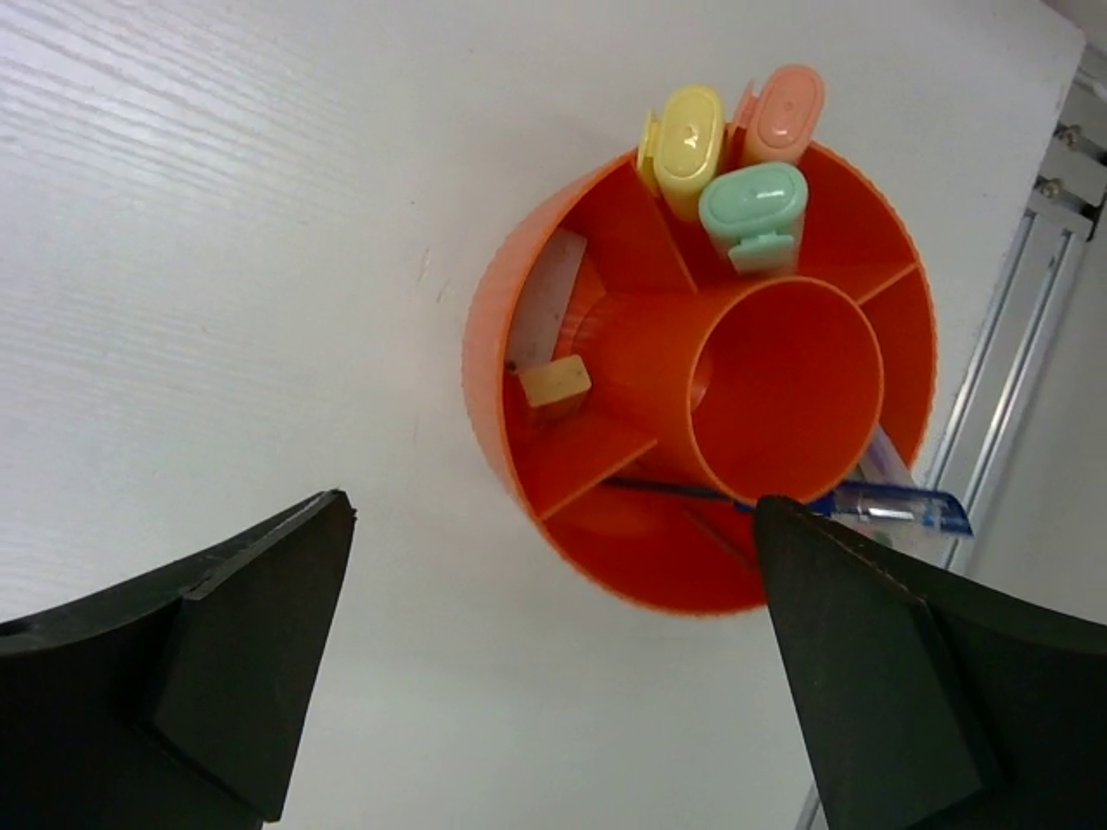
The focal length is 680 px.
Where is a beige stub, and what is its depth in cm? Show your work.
Position in the image: (554, 381)
Edge pixels: (527, 395), (591, 380)
Span in the image = sqrt((591 - 527)^2 + (395 - 380)^2) = 66 px
Physical span ≈ 2.2 cm
Depth = focal length * physical span / span in the image = 680 * 2.2 / 66 = 22.7 cm
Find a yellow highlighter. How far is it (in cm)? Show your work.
Position in the image: (684, 139)
Edge pixels: (642, 138), (720, 160)
Span in the image = sqrt((720 - 642)^2 + (160 - 138)^2) = 81 px
Physical span ≈ 1.9 cm
Depth = focal length * physical span / span in the image = 680 * 1.9 / 81 = 16.0 cm
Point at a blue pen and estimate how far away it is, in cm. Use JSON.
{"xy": [891, 507], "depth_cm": 19.6}
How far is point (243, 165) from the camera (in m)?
0.239
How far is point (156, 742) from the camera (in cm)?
7.9
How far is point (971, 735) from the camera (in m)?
0.071
